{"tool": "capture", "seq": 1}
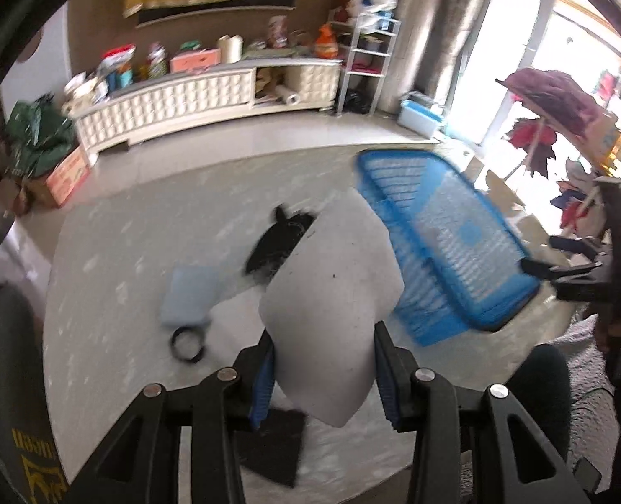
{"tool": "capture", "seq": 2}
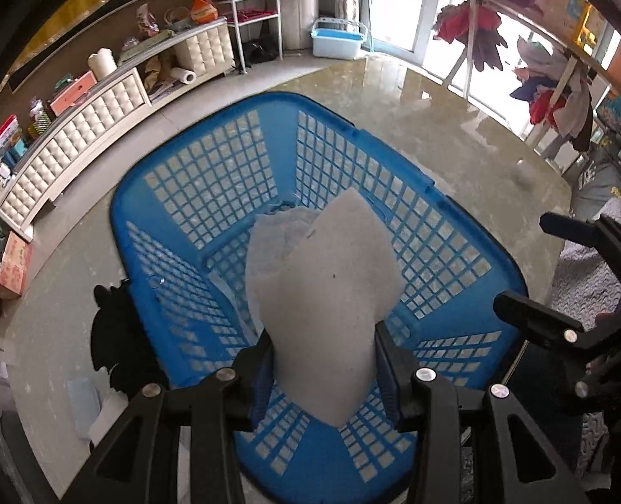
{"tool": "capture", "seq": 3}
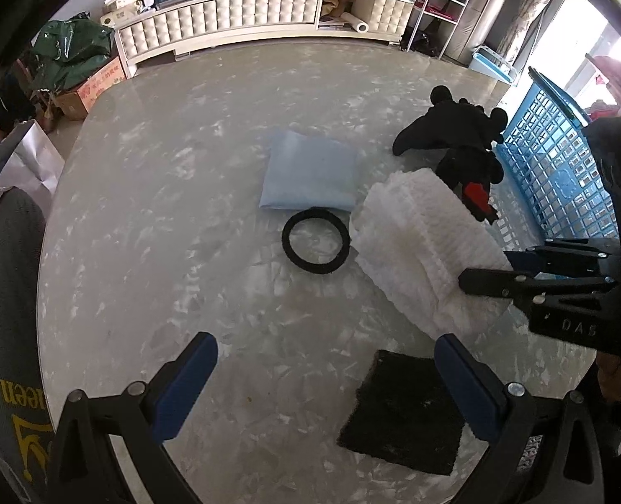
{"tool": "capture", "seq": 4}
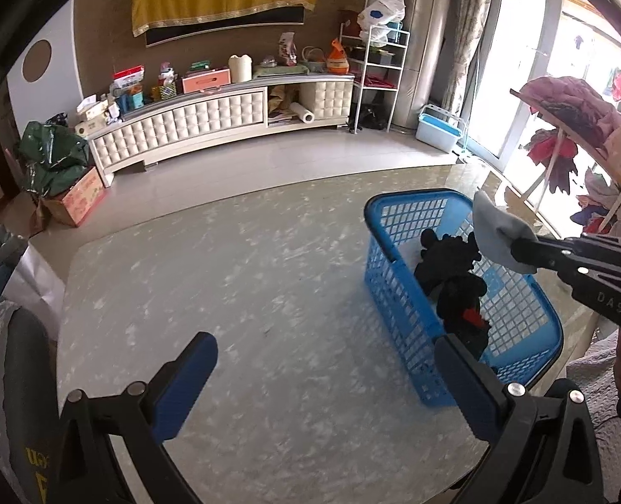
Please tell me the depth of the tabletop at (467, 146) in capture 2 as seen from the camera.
35.6 cm
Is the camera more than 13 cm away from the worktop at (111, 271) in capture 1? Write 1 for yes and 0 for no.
1
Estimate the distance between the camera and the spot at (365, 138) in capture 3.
23.8 cm
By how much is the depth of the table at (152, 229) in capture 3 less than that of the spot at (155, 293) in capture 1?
13.2 cm
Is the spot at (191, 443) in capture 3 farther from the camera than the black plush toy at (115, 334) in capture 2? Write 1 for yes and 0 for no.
0
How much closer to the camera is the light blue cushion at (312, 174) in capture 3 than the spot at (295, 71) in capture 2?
112.1 cm
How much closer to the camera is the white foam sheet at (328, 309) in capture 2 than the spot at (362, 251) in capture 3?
8.0 cm
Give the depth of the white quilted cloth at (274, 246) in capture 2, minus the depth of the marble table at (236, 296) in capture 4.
-12.1 cm
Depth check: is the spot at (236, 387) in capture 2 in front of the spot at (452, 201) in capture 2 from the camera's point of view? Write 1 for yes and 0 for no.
1
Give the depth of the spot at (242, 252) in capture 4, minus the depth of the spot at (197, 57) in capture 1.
-56.7 cm
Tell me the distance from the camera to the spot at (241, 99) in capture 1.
136.4 cm
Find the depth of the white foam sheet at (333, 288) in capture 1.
10.5 cm
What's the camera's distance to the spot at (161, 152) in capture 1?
120.5 cm
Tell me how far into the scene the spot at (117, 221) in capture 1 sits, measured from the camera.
37.8 cm
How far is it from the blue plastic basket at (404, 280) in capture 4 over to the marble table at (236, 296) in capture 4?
24.5 cm
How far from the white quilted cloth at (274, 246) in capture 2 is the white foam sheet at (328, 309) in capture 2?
15.7 cm
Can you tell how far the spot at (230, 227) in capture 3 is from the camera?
18.7 cm
